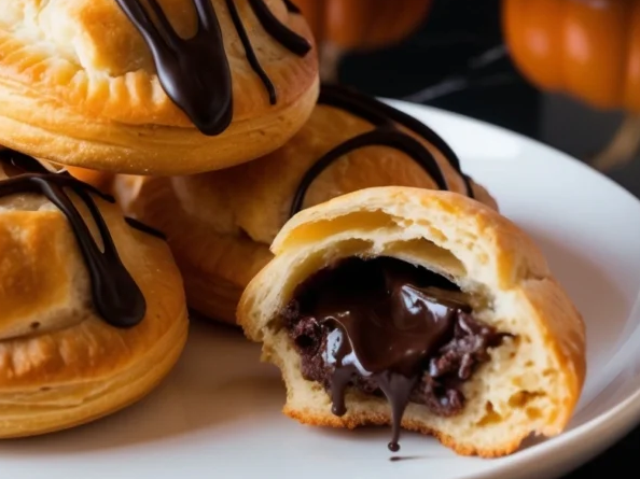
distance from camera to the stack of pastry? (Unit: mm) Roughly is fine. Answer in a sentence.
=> The stack of pastry sits 401 mm from the camera.
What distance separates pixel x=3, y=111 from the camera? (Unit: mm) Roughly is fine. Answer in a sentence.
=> Seen from the camera, pixel x=3, y=111 lies at a depth of 425 mm.
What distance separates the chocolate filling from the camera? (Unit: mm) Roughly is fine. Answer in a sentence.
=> Measured from the camera, the chocolate filling is 392 mm away.
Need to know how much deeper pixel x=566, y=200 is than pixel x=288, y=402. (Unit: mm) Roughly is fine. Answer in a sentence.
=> Subtracting the depth of pixel x=288, y=402 from that of pixel x=566, y=200 gives 102 mm.
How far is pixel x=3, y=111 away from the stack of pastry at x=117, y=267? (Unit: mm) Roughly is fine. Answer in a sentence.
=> The 3D distance between pixel x=3, y=111 and the stack of pastry at x=117, y=267 comes to 48 mm.
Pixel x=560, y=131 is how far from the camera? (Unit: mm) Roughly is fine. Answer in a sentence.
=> Looking through the camera, pixel x=560, y=131 is about 590 mm away.
